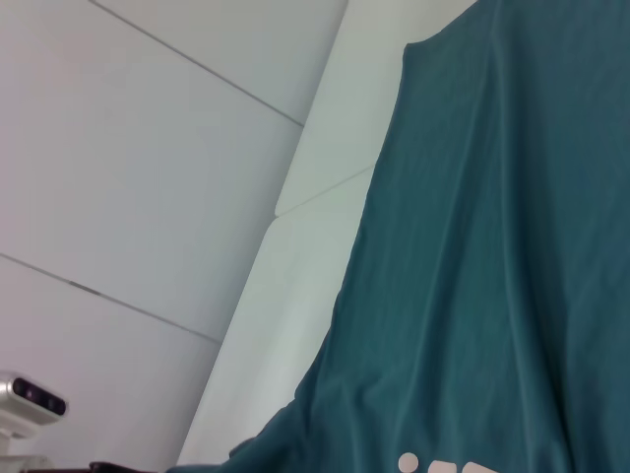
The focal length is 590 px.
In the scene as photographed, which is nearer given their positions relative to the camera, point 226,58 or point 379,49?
point 379,49

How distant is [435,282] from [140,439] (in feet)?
2.15

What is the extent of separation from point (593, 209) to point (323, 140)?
0.59 m

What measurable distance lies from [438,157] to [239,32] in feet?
2.00

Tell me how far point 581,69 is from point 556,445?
0.26m

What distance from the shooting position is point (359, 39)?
0.98m

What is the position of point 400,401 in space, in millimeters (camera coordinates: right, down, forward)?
(57, 116, 431)

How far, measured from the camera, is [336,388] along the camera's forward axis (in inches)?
19.83

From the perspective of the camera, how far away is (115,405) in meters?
0.91

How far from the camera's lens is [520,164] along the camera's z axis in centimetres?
41.9

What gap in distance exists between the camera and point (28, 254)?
860 mm

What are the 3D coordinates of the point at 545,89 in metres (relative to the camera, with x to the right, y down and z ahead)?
(0.166, -0.111, 0.445)

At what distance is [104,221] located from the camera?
35.84 inches

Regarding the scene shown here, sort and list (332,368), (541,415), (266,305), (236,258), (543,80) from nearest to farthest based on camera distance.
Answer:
1. (541,415)
2. (543,80)
3. (332,368)
4. (266,305)
5. (236,258)

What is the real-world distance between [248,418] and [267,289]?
198 mm

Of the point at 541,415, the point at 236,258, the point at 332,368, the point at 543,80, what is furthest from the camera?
the point at 236,258

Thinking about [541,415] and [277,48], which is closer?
[541,415]

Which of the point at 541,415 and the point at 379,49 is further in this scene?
the point at 379,49

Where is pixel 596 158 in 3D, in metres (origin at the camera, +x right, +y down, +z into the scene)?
(0.169, -0.050, 0.370)

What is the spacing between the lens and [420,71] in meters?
0.66

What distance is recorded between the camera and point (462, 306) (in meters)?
0.42

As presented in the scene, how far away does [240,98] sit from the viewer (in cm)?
102.3

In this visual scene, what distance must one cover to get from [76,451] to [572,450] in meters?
0.78
